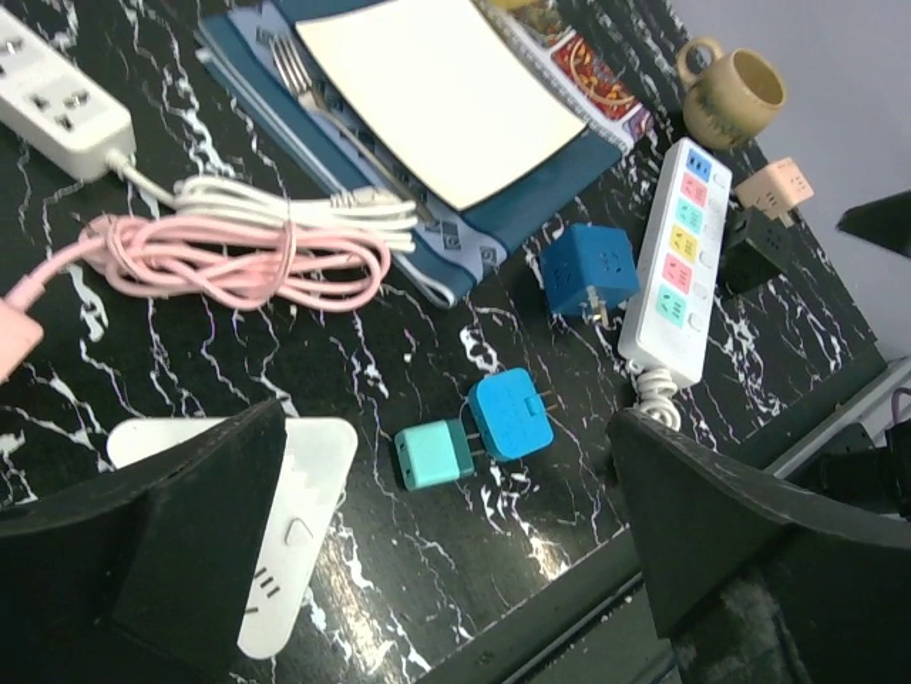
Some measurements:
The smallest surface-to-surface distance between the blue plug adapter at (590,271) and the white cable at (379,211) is 11.9 centimetres.
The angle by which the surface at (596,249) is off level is 0°.
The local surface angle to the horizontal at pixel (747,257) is 86°.
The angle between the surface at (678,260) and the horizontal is 0°.
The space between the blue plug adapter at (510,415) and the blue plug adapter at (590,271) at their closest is 7.1 centimetres.
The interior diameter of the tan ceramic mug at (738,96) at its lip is 8.0 centimetres.
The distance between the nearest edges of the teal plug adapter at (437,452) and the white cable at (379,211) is 13.1 centimetres.
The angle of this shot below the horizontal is 57°.
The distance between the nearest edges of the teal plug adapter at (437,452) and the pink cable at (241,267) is 9.3 centimetres.
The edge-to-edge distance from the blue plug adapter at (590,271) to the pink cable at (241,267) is 15.4 centimetres.
